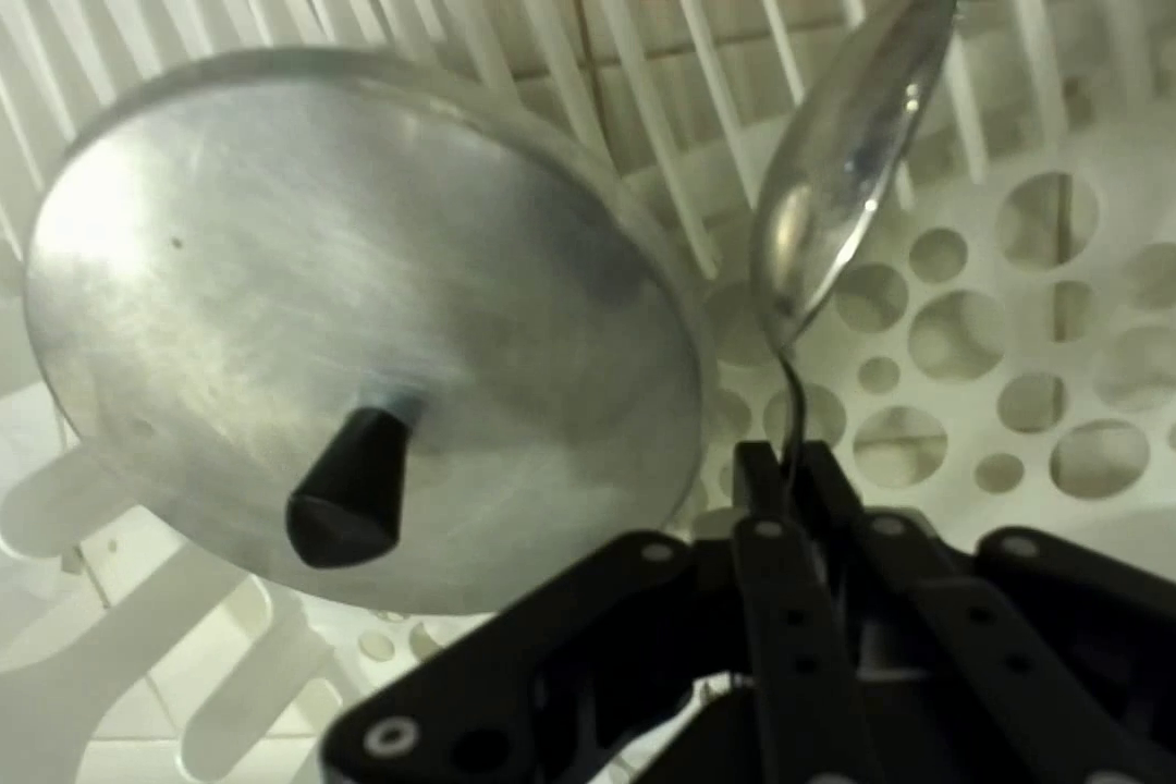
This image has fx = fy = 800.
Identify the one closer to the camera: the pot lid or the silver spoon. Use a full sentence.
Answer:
Comparing how far the pot lid and the silver spoon are from the camera, the nearer is the silver spoon.
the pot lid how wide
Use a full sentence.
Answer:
The width across the pot lid works out to 14.7 cm.
